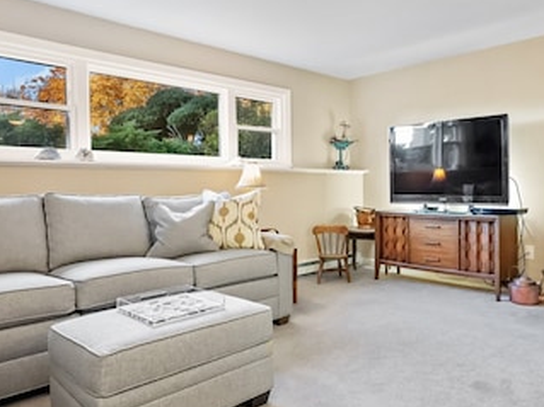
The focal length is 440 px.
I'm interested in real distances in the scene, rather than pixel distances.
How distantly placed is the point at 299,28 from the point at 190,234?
1.94 meters

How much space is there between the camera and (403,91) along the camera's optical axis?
482cm

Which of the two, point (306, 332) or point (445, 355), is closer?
point (445, 355)

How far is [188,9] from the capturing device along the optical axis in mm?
3436

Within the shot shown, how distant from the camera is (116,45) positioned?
3848 millimetres

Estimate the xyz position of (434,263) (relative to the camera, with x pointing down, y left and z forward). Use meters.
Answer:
(0.57, -1.56, 3.94)

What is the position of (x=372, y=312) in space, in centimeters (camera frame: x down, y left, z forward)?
(85, -81, 333)

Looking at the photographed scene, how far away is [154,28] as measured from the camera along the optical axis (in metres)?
3.91

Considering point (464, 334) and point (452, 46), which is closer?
point (464, 334)

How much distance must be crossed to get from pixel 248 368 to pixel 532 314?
92.4 inches

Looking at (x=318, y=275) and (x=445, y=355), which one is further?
(x=318, y=275)

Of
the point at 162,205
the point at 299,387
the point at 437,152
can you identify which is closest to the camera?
the point at 299,387

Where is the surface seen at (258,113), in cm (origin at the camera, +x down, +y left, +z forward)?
(-97, 10, 474)

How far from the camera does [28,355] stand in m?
2.33

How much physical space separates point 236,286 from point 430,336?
52.8 inches

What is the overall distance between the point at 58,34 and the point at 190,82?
42.1 inches

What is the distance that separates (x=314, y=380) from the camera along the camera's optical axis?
7.35 ft

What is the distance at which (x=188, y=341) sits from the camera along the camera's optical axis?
1808 millimetres

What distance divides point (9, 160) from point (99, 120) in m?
0.78

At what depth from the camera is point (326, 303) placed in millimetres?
3637

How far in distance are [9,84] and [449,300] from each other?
3.75 metres

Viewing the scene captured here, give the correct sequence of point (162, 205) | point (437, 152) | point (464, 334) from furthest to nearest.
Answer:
point (437, 152), point (162, 205), point (464, 334)

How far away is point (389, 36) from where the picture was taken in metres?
3.81
